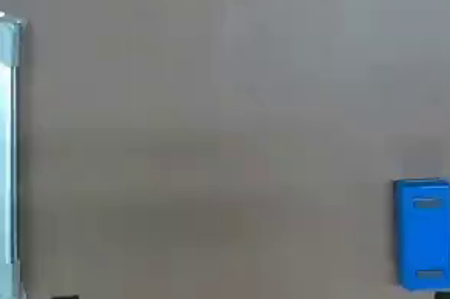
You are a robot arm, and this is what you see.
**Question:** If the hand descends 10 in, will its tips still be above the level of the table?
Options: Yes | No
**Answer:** Yes

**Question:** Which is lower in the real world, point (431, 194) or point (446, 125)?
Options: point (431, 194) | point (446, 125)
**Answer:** point (446, 125)

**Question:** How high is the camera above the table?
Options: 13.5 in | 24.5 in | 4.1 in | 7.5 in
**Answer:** 24.5 in

